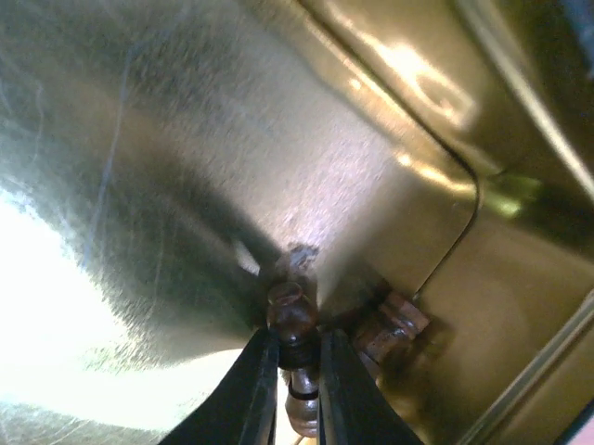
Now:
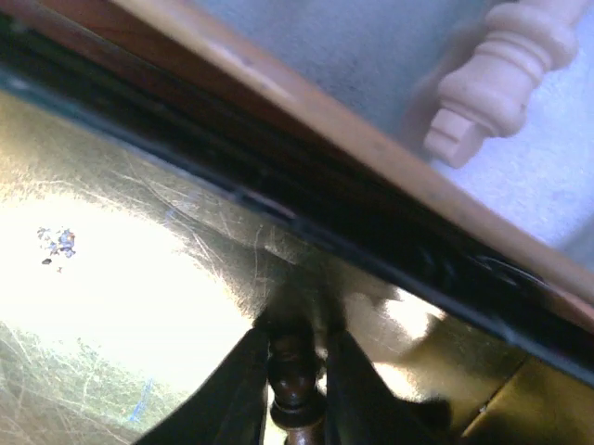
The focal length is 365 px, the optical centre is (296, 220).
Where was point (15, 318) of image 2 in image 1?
out of view
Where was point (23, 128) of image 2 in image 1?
out of view
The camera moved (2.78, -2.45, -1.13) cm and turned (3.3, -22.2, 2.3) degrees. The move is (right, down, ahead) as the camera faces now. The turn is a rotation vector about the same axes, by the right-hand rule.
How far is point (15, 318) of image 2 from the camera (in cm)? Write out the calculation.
In image 1: out of view, so can't triangulate
Estimated depth ≈ 9.3 cm
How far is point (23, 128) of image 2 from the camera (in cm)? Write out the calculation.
In image 1: out of view, so can't triangulate
Estimated depth ≈ 7.9 cm
